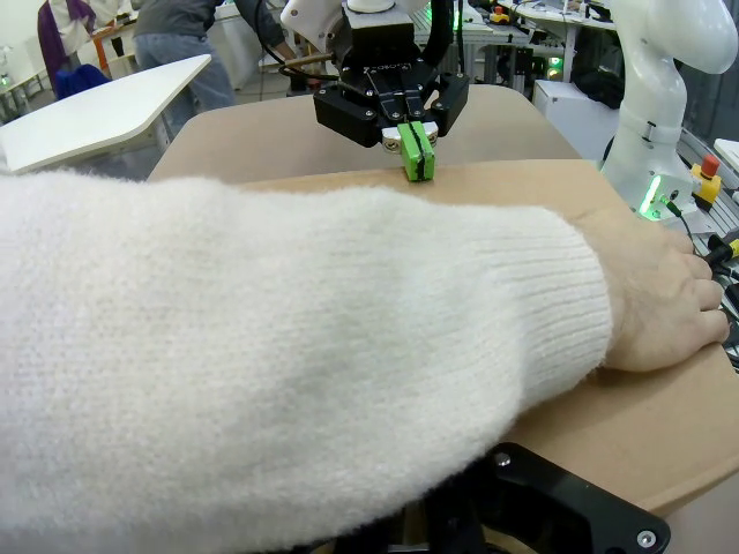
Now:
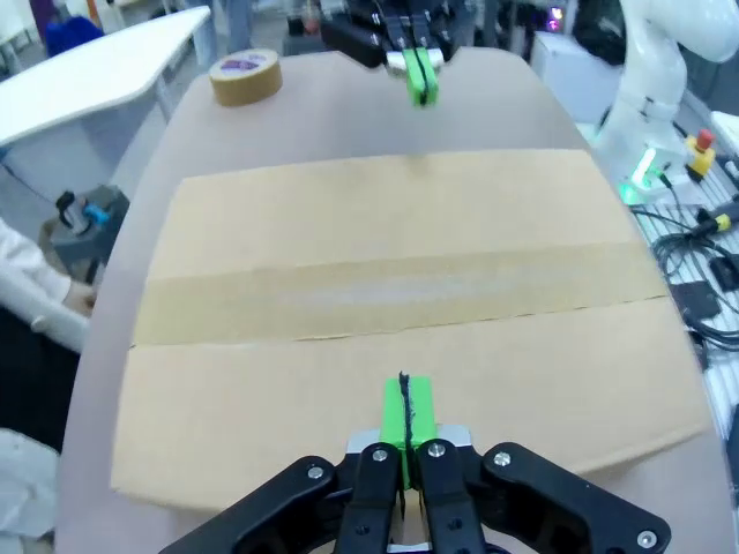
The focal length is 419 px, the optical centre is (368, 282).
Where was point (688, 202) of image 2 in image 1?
[699, 231]
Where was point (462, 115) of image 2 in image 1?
[458, 147]
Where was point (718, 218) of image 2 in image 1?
[732, 243]
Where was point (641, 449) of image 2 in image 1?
[684, 487]
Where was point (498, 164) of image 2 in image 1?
[493, 175]
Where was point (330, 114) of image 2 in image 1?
[321, 150]
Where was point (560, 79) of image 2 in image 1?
[561, 126]
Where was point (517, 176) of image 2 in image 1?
[515, 186]
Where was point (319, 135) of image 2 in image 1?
[308, 170]
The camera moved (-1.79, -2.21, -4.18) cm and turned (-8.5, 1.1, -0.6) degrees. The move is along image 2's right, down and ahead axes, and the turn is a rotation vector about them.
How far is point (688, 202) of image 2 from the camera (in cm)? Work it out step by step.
Match in image 1: (699, 231)
Lens distortion: too large to triangulate
Depth: about 61.7 cm
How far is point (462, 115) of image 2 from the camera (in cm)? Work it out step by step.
Match in image 1: (458, 147)
Lens distortion: too large to triangulate
Depth: about 52.5 cm
